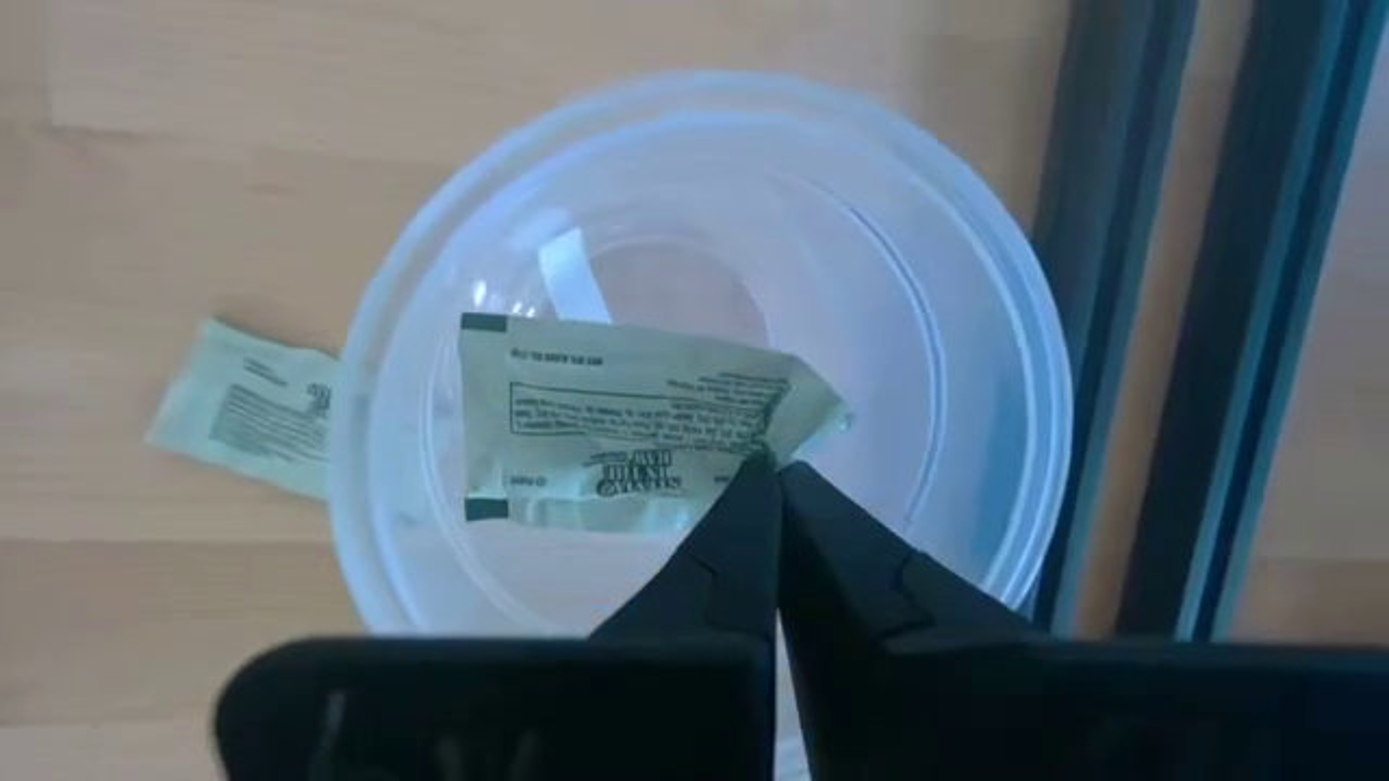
**Tell me how far into the scene the pale green packet at (619, 424) sits, measured from the camera.**
4.0 in

**How far should the jaws open to grab the pale green packet at (619, 424)?**
1.2 in

**How much length does the pale green packet at (619, 424) have?**
2.0 in

